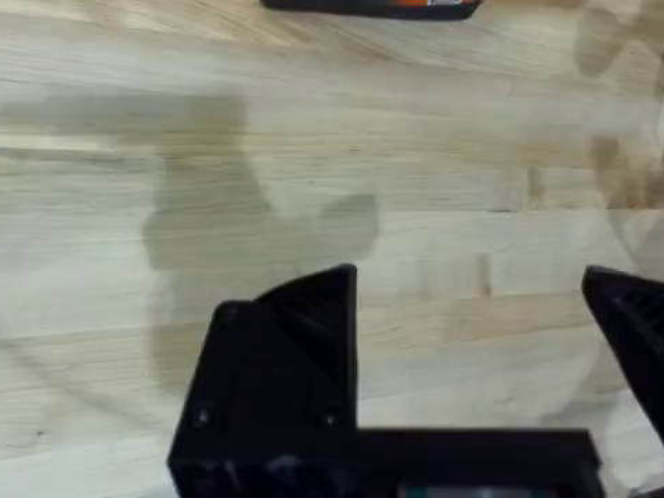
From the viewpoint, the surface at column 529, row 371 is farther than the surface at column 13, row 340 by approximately 17 cm.
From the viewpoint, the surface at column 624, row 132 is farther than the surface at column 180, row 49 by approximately 17 cm.
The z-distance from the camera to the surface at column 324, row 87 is 44 cm.
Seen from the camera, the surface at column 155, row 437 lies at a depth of 42 cm.
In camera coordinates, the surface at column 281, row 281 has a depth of 44 cm.
